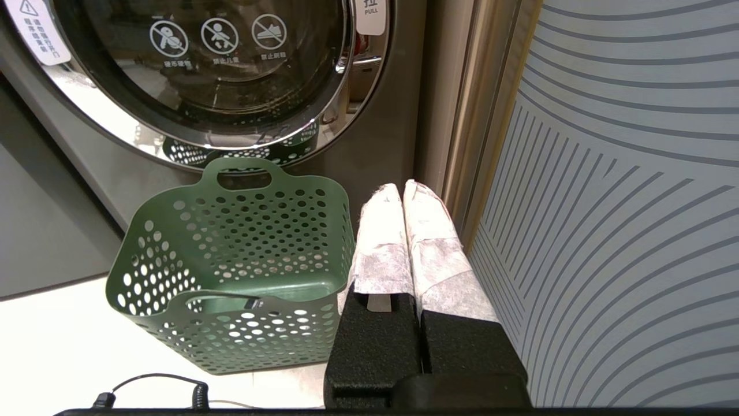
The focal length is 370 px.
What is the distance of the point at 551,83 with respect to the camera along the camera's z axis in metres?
0.287

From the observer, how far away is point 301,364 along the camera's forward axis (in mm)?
761

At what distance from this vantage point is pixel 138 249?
63.3 cm

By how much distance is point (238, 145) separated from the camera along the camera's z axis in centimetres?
67.3

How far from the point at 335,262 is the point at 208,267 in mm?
280

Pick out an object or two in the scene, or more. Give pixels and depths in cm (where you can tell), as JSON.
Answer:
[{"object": "striped glass panel", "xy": [623, 203]}, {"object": "basket", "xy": [231, 255], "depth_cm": 82.3}, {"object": "black cable", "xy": [157, 375]}]

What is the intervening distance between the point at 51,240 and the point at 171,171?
1.133 feet

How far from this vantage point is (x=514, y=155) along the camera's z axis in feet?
1.184

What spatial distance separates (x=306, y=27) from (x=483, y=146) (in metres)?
0.364

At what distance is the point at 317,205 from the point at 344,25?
336mm

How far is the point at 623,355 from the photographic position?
0.264m

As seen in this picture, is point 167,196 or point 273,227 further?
point 273,227

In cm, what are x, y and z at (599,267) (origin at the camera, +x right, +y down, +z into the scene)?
(16.8, 4.2, 27.2)

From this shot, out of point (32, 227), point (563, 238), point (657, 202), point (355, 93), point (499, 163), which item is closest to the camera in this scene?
point (657, 202)

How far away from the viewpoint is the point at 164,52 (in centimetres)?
56.0

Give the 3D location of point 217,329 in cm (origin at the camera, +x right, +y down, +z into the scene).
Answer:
(-23.2, 18.0, 56.3)

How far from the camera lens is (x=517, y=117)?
343 millimetres

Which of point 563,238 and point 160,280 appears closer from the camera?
point 563,238
